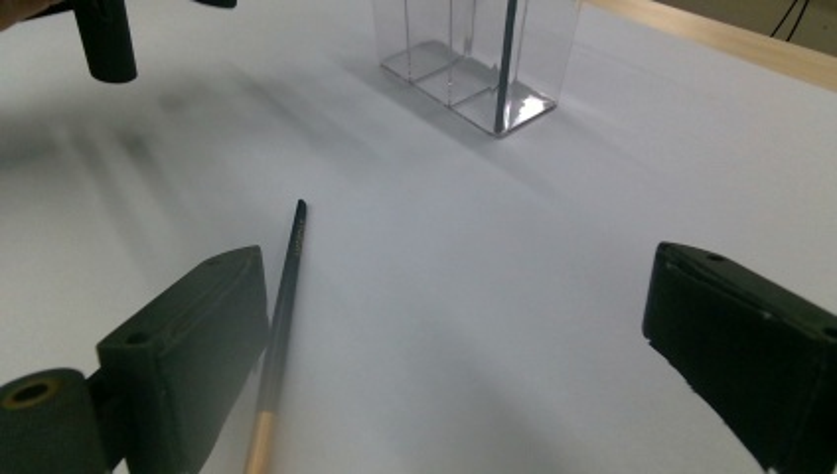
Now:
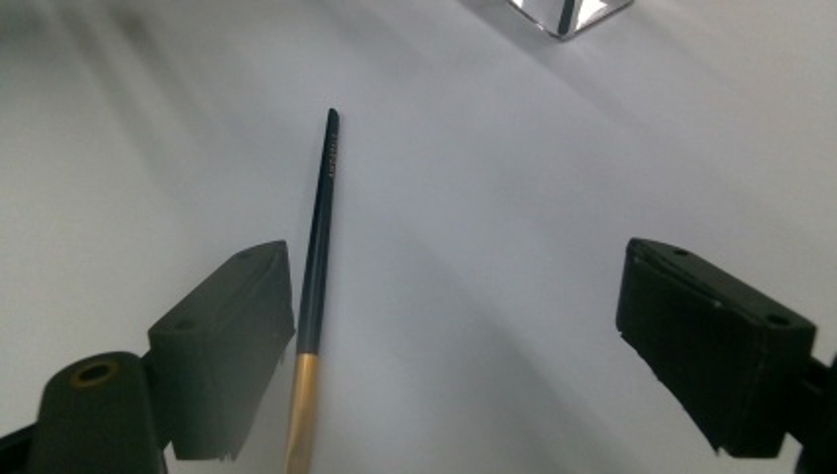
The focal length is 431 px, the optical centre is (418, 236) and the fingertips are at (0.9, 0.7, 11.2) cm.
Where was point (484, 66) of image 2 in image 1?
[433, 160]
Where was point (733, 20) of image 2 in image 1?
[639, 118]
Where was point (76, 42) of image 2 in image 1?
[82, 159]
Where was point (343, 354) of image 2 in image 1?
[305, 411]
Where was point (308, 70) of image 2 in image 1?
[282, 170]
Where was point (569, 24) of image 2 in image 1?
[503, 124]
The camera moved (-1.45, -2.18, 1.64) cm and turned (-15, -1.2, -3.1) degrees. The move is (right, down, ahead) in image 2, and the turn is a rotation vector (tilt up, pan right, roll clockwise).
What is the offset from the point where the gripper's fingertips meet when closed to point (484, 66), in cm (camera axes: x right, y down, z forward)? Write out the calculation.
In image 1: (433, 160)
Lens distortion: small
Without the rotation = (433, 160) rotated by (15, 1.2, 3.1) degrees = (451, 36)
Shift in x = 451 - 484 = -33 px
Pixels from centre = 451 - 418 = 33 px
Depth = (focal length * move right - pixels from centre * move ahead) / shift = (431 * (-1.45) - 33 * 1.64) / (-33) = (-624.95 - 54.12) / (-33) = -679.07 / (-33) = 20.6 cm
Right of the camera = (x - centre x) * depth / focal length = (484 - 418) * 20.6 / 431 = 3.2 cm
Down from the camera = (y - centre y) * depth / focal length = (66 - 236) * 20.6 / 431 = -8.1 cm
From the fingertips = (right, down, depth) - fingertips = (3.2, -8.1, 20.6) - (0.9, 0.7, 11.2) = (2.3, -8.8, 9.4) cm
Would closing now pinch that exact spot? no
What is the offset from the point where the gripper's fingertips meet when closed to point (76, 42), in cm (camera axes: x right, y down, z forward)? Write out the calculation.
In image 1: (82, 159)
Lens distortion: small
Without the rotation = (82, 159) rotated by (15, 1.2, 3.1) degrees = (74, 16)
Shift in y = 16 - 42 = -26 px
Pixels from centre = 16 - 236 = -220 px
Depth = (focal length * move down - pixels from centre * move ahead) / shift = (431 * (-2.18) - (-220) * 1.64) / (-26) = (-939.58 - (-360.8)) / (-26) = -578.78 / (-26) = 22.3 cm
Right of the camera ≈ -17.9 cm
Down from the camera ≈ -10.1 cm
From the fingertips = (right, down, depth) - fingertips = (-17.9, -10.1, 22.3) - (0.9, 0.7, 11.2) = (-18.8, -10.8, 11.1) cm
Would closing now pinch that exact spot? no
